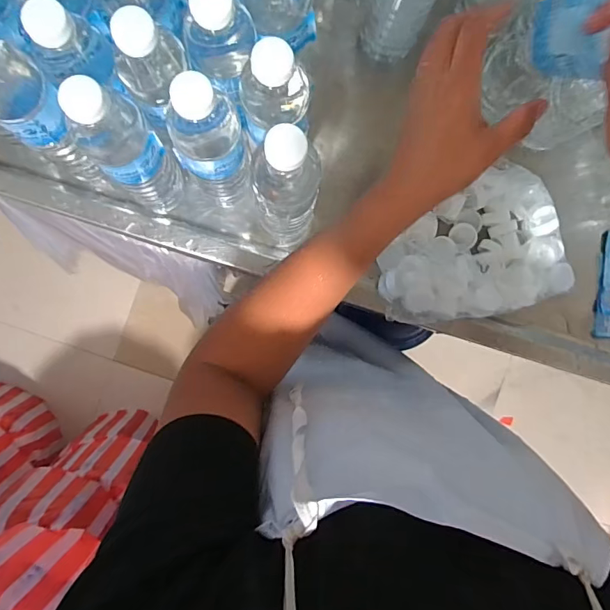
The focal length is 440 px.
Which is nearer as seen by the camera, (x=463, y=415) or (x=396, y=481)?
(x=396, y=481)

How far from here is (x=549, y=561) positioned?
231 millimetres

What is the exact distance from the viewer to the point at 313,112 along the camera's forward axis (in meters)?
0.530

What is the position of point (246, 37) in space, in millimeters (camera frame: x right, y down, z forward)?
(-49, -225, 375)

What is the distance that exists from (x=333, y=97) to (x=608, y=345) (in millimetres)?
449

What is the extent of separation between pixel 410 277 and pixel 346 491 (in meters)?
0.303

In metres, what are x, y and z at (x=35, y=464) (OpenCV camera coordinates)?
(-0.690, 0.407, 1.124)

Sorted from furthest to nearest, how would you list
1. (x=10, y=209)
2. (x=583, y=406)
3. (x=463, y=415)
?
(x=583, y=406) → (x=10, y=209) → (x=463, y=415)

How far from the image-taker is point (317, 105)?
1.739ft

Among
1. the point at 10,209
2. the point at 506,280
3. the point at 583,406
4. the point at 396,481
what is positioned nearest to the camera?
the point at 396,481

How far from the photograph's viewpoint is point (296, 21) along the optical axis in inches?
15.13

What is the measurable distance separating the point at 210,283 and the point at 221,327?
52.5cm

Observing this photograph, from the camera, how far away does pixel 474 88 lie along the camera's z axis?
302 mm

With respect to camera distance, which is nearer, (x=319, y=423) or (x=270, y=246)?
(x=319, y=423)

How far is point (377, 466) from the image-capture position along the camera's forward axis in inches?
10.63

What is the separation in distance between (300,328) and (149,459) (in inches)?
5.84

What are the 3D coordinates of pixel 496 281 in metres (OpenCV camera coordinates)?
(0.219, -0.027, 0.505)

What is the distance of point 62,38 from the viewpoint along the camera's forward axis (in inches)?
12.63

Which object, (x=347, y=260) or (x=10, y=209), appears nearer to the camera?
(x=347, y=260)

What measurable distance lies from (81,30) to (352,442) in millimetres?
389

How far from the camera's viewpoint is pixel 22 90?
0.389 m

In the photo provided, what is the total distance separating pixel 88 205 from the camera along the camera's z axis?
0.515 m

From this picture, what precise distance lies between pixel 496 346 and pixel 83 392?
54.18 inches
